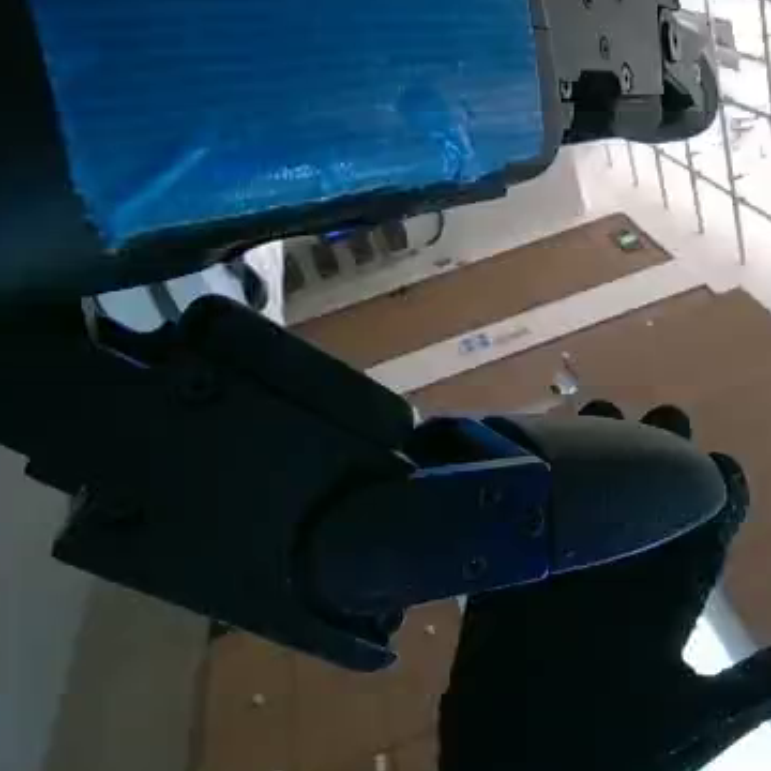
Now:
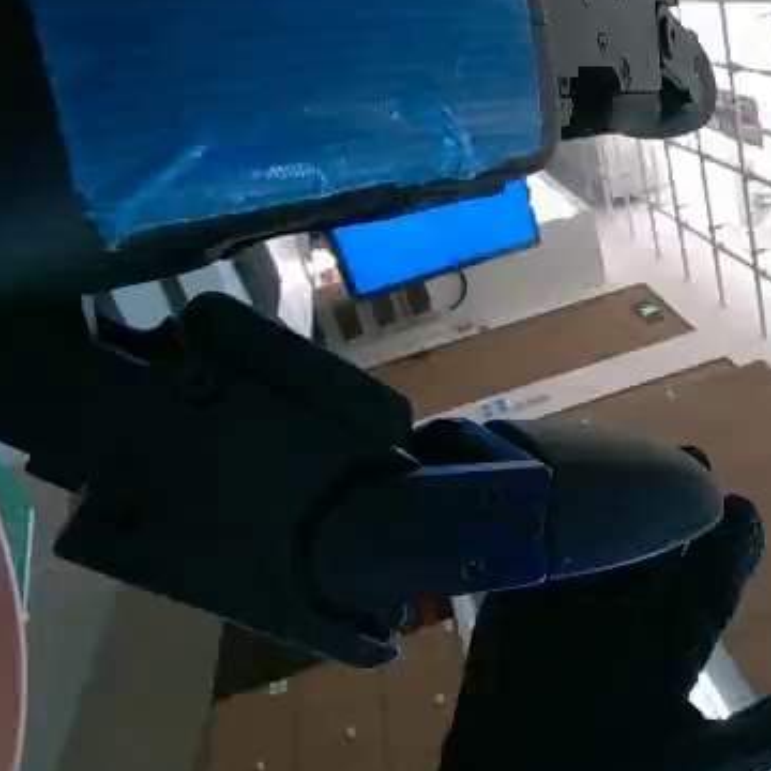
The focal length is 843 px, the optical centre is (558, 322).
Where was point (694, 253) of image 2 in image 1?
[672, 181]
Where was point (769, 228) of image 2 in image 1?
[747, 153]
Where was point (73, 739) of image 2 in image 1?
[71, 682]
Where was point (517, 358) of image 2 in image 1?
[496, 292]
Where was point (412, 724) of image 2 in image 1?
[404, 654]
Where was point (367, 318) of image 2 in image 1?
[343, 256]
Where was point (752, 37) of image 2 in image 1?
out of view
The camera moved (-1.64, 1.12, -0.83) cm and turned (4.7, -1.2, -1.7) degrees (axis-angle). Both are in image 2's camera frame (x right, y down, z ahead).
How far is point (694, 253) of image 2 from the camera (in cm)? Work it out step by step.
Same point in image 1: (672, 181)
Lens distortion: small
Corrected for the turn = (672, 181) rotated by (-4.7, 1.2, 1.7) degrees = (692, 255)
Disparity in x = 692 - 694 = -2 px, too small to triangulate
Depth: about 511.2 cm
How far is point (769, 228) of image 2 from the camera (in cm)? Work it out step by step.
Same point in image 1: (747, 153)
Lens distortion: small
Corrected for the turn = (747, 153) rotated by (-4.7, 1.2, 1.7) degrees = (767, 229)
Disparity in x = 767 - 769 = -2 px, too small to triangulate
Depth: about 444.8 cm
